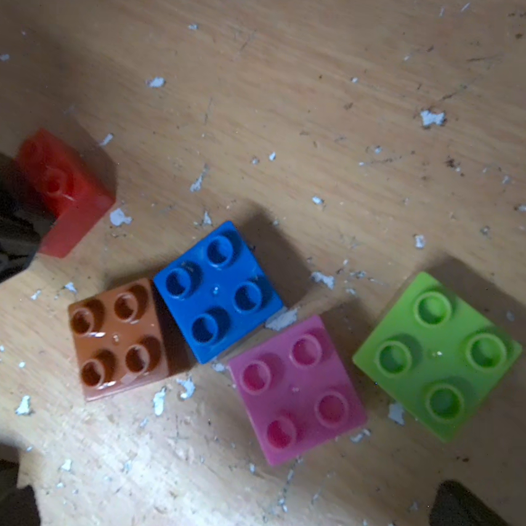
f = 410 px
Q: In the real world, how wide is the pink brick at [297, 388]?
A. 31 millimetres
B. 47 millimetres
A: A.
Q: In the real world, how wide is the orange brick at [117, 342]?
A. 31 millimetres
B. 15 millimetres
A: A.
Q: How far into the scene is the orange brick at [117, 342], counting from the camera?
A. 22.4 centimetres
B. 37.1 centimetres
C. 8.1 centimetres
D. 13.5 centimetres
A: D.
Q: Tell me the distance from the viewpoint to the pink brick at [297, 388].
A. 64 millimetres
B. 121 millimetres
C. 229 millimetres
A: B.
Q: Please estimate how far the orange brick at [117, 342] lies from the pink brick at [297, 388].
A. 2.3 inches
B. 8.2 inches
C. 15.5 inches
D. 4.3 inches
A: A.
